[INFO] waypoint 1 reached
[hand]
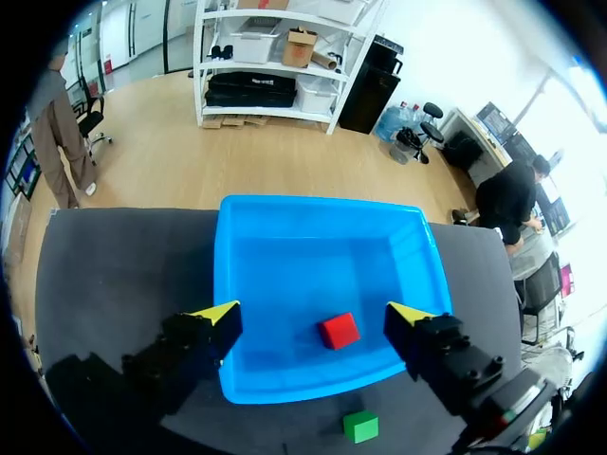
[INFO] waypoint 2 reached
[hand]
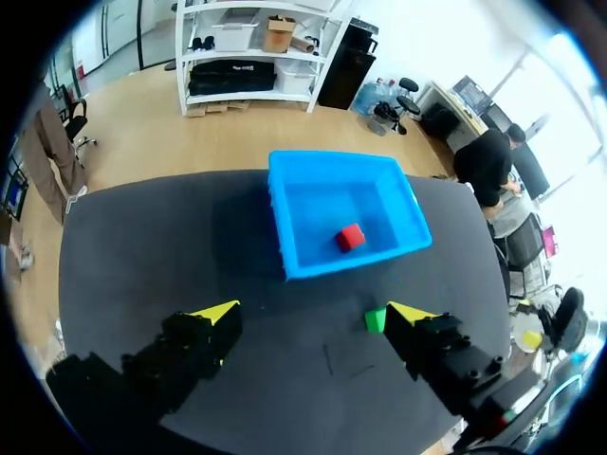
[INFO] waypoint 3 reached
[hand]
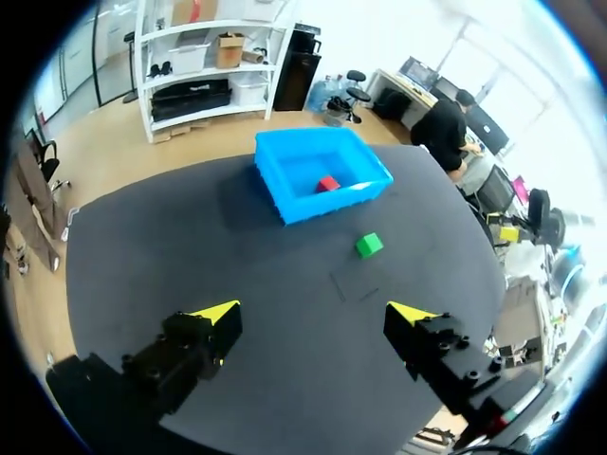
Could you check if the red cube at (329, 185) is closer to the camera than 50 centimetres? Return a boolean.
True
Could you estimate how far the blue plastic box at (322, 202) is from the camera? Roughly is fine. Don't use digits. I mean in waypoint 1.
Eighteen centimetres.
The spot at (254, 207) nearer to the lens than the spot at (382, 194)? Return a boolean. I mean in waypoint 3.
True
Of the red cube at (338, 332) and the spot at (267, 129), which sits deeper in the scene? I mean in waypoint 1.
The spot at (267, 129).
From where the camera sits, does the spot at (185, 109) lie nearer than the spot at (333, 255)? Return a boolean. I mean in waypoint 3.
False
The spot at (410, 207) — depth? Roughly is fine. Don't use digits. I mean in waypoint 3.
Forty-five centimetres.
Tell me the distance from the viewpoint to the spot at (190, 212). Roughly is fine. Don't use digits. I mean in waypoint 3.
Twenty-eight centimetres.
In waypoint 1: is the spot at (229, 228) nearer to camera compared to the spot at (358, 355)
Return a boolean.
True
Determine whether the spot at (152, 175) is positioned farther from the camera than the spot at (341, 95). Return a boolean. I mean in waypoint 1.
False
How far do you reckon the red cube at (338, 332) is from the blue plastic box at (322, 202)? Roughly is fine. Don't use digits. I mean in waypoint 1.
Twelve centimetres.
